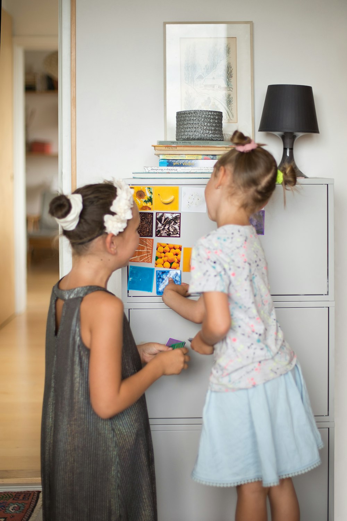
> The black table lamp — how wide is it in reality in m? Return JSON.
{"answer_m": 0.18}
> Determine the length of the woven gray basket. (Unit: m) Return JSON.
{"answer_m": 0.15}
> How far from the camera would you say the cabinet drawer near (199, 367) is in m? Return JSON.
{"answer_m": 2.20}
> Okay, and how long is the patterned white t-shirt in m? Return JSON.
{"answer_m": 0.41}
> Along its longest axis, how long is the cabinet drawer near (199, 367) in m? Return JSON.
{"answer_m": 0.57}
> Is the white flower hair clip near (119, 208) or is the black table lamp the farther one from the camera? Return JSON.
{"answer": "black table lamp"}
